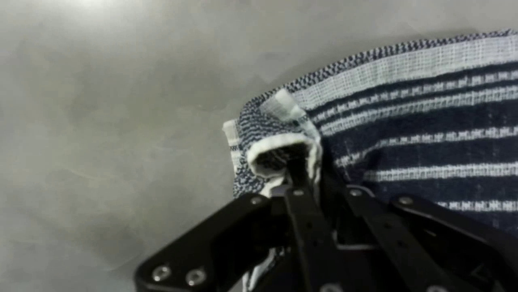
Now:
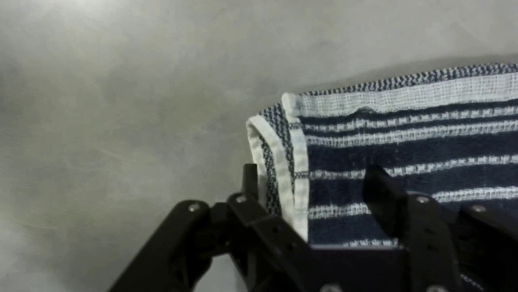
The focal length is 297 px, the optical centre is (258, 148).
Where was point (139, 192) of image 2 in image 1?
[105, 207]
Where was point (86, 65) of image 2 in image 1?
[53, 93]
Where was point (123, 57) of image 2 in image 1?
[84, 84]
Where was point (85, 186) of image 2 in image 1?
[59, 203]
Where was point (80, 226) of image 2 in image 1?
[56, 239]
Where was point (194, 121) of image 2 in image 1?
[151, 139]
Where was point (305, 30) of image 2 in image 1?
[249, 45]
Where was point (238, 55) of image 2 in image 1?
[187, 74]
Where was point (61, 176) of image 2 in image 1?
[38, 195]
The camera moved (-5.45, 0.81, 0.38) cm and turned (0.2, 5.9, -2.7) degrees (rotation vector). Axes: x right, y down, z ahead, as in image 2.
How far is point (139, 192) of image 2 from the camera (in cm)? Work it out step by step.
Match in image 1: (105, 207)
Lens distortion: small
Corrected for the turn = (105, 207) rotated by (-0.2, -5.9, 2.7) degrees = (61, 203)
Disparity in x = 61 - 139 = -78 px
Pixels from centre = 61 - 258 = -197 px
Depth = (focal length * move right - pixels from centre * move ahead) / disparity = (297 * (-5.45) - (-197) * 0.38) / (-78) = (-1618.65 - (-74.86)) / (-78) = -1543.79 / (-78) = 19.8 cm
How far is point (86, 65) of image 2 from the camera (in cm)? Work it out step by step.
Match in image 1: (53, 93)
Lens distortion: small
Corrected for the turn = (53, 93) rotated by (-0.2, -5.9, 2.7) degrees = (8, 78)
Disparity in x = 8 - 86 = -78 px
Pixels from centre = 8 - 258 = -250 px
Depth = (focal length * move right - pixels from centre * move ahead) / disparity = (297 * (-5.45) - (-250) * 0.38) / (-78) = (-1618.65 - (-95)) / (-78) = -1523.65 / (-78) = 19.5 cm
